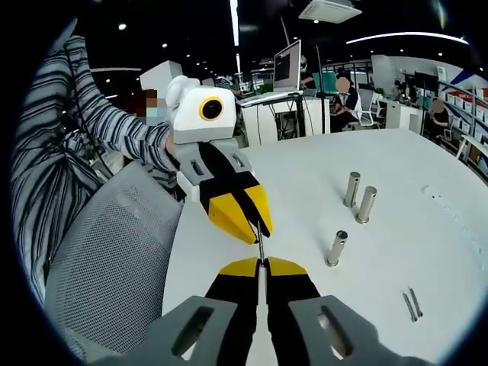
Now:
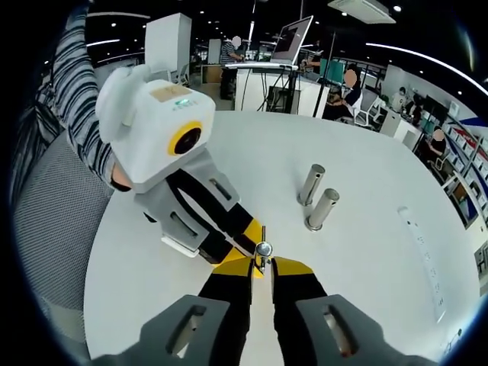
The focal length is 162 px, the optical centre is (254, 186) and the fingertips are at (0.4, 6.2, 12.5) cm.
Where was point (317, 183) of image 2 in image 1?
[357, 186]
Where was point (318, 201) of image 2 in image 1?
[362, 198]
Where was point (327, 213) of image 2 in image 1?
[371, 205]
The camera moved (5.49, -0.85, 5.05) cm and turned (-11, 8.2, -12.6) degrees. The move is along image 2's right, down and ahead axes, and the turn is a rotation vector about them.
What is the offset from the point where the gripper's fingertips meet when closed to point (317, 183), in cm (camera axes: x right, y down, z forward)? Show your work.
Match in image 1: (357, 186)
Lens distortion: too large to triangulate
Depth: about 20.8 cm
Right of the camera: about 8.6 cm
Down from the camera: about -0.4 cm
From the fingertips = (right, down, depth) - fingertips = (8.6, -0.4, 20.8) - (0.4, 6.2, 12.5) = (8.2, -6.6, 8.3) cm
Between the fingers? no
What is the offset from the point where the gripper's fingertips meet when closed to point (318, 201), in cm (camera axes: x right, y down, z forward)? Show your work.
Match in image 1: (362, 198)
Lens distortion: too large to triangulate
Depth: about 18.3 cm
Right of the camera: about 7.8 cm
Down from the camera: about 1.8 cm
From the fingertips = (right, down, depth) - fingertips = (7.8, 1.8, 18.3) - (0.4, 6.2, 12.5) = (7.4, -4.4, 5.8) cm
Between the fingers? no
